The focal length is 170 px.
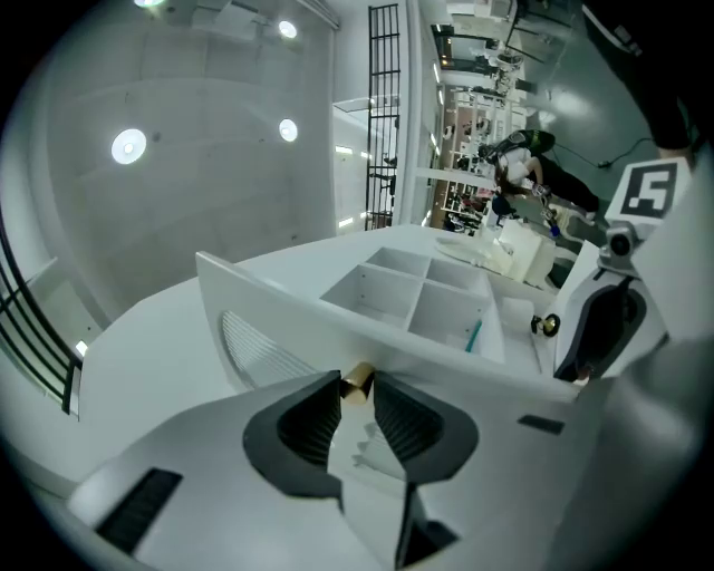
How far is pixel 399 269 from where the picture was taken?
1021 millimetres

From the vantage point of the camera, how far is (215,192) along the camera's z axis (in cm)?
321.4

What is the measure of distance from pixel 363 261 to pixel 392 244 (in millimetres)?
1051

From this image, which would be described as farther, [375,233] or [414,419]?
[375,233]

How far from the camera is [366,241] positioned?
187.7 centimetres

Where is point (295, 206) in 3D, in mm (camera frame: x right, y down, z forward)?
(-2038, -2737, 5244)

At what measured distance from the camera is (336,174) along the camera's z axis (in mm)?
4974

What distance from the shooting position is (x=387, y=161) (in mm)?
4179

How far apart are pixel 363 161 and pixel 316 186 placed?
1.768 m

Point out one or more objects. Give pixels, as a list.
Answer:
- knob [357,381]

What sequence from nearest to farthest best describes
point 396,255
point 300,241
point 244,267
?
point 396,255 → point 244,267 → point 300,241

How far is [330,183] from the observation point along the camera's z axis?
5140 millimetres

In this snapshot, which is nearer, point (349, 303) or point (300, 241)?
point (349, 303)

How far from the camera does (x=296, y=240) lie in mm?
5712

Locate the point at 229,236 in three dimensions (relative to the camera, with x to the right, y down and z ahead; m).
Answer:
(-3.448, -1.381, 3.907)

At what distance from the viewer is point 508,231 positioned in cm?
141.8

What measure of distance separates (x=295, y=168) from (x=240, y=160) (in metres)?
1.695

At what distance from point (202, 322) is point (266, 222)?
4.742m
